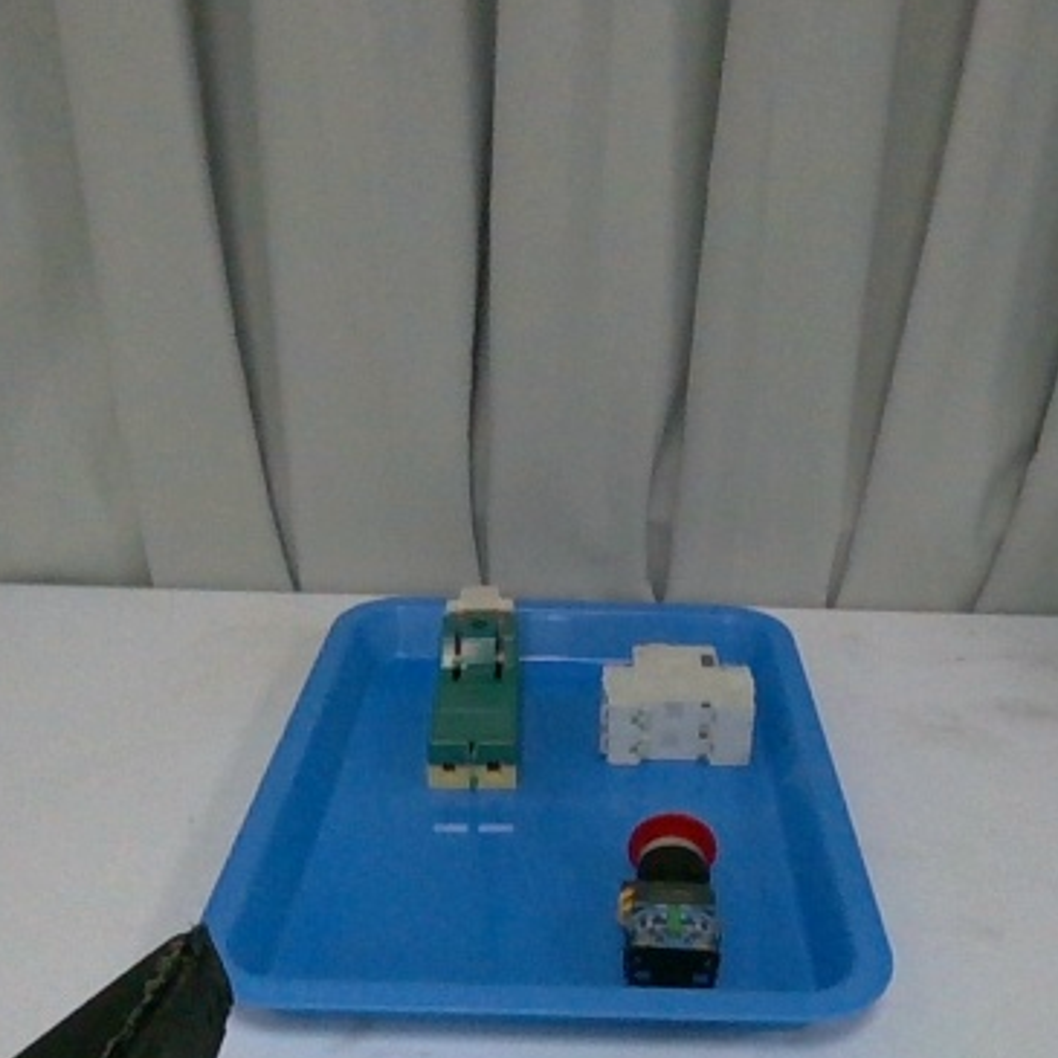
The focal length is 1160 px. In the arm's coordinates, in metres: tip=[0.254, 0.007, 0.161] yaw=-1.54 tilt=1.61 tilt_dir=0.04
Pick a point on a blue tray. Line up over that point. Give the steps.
Blue tray: pixel (381, 894)
Spot straight below the gripper: below the image
Error right in the image ≈ -0.086 m
Error up in the image ≈ 0.326 m
Image right, in the arm's axes = (cos(yaw), sin(yaw)) = (cos(-1.54), sin(-1.54)) = (0.031, -1.000)
Image up, in the arm's axes = (-sin(yaw), cos(yaw)) = (1.000, 0.031)
Move = error right · image right + error up · image up = -0.086 · (0.031, -1.000) + 0.326 · (1.000, 0.031) = (0.323, 0.096) m
Target = tip + move = (0.254, 0.007) + (0.323, 0.096) = (0.577, 0.103) m
Length of the move = √(0.323² + 0.096²) = 0.337 m
Lined up before moving (within 0.02 m)? 0.337 ≥ 0.02, so no
